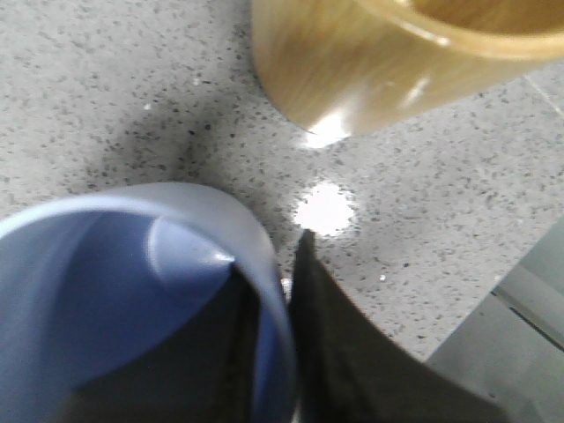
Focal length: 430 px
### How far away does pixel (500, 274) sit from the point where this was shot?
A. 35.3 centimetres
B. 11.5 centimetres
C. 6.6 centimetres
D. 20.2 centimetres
D

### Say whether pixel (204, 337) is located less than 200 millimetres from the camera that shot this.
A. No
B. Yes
B

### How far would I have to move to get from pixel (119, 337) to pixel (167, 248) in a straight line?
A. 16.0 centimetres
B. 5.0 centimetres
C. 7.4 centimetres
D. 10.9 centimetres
B

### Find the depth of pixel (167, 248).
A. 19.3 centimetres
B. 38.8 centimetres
A

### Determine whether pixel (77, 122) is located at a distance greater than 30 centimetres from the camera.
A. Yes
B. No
B

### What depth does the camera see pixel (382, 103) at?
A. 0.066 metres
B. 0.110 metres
B

